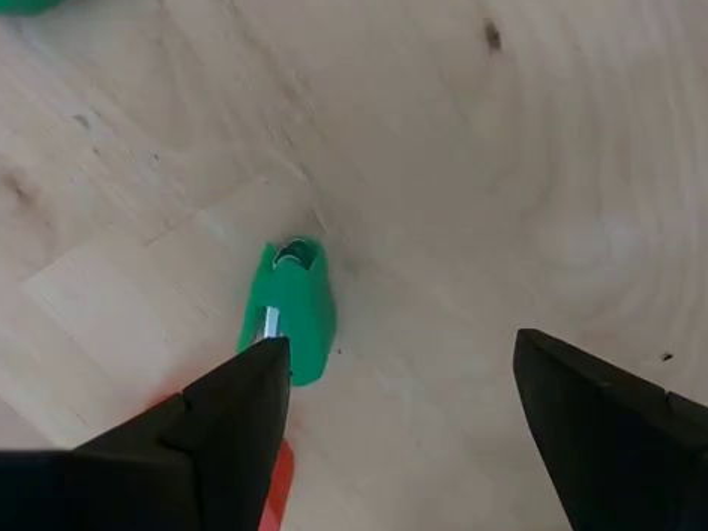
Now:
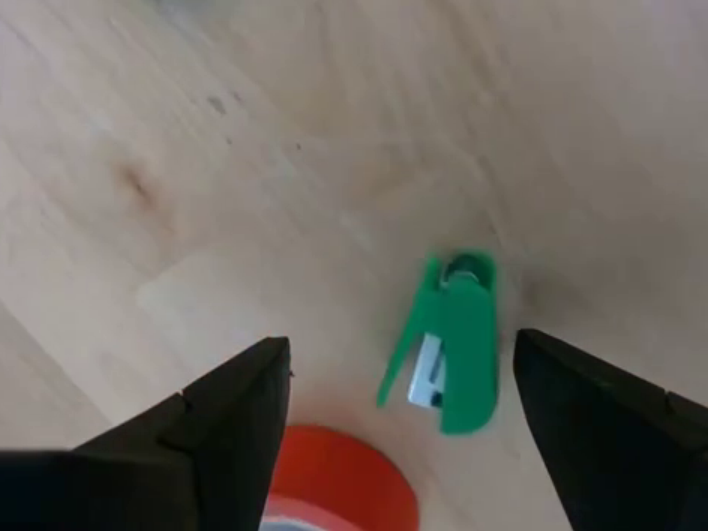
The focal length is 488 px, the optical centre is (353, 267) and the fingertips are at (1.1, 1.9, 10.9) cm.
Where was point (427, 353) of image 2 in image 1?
[270, 324]
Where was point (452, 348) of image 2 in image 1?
[284, 315]
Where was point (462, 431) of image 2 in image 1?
[302, 384]
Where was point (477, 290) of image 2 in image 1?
[299, 269]
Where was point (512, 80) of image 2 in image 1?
[316, 105]
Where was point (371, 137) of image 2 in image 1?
[214, 148]
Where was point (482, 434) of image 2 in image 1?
[315, 386]
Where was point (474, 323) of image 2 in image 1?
[299, 296]
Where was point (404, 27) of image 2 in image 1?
[230, 62]
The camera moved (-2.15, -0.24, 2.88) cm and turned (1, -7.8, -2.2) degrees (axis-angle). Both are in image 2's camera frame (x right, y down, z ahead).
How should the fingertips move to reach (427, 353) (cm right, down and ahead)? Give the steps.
In image 1: (270, 324)
Lens distortion: small
Without the rotation = (270, 324) rotated by (-1, 7.8, 2.2) degrees = (335, 330)
Disparity in x = 335 - 427 = -92 px
Pixels from centre = 335 - 353 = -18 px
Depth = (focal length · move right - pixels from centre · move ahead) / disparity = (488 · (-2.15) - (-18) · 2.88) / (-92) = (-1049.2 - (-51.84)) / (-92) = -997.36 / (-92) = 10.8 cm
Right of the camera = (x - centre x) · depth / focal length = (427 - 353) · 10.8 / 488 = 1.6 cm
Down from the camera = (y - centre y) · depth / focal length = (353 - 267) · 10.8 / 488 = 1.9 cm
From the fingertips = (right, down, depth) - fingertips = (1.6, 1.9, 10.8) - (1.1, 1.9, 10.9) = (0.5, 0.0, -0.1) cm
Would the fingertips close on that exact spot? yes
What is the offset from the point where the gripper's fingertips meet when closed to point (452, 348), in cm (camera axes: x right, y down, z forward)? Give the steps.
In image 1: (284, 315)
Lens distortion: small
Without the rotation = (284, 315) rotated by (-1, 7.8, 2.2) degrees = (349, 322)
Disparity in x = 349 - 452 = -103 px
Pixels from centre = 349 - 353 = -4 px
Depth = (focal length · move right - pixels from centre · move ahead) / disparity = (488 · (-2.15) - (-4) · 2.88) / (-103) = (-1049.2 - (-11.52)) / (-103) = -1037.68 / (-103) = 10.1 cm
Right of the camera = (x - centre x) · depth / focal length = (452 - 353) · 10.1 / 488 = 2.0 cm
Down from the camera = (y - centre y) · depth / focal length = (348 - 267) · 10.1 / 488 = 1.7 cm
From the fingertips = (right, down, depth) - fingertips = (2.0, 1.7, 10.1) - (1.1, 1.9, 10.9) = (0.9, -0.2, -0.8) cm
Would the fingertips close on that exact spot? yes
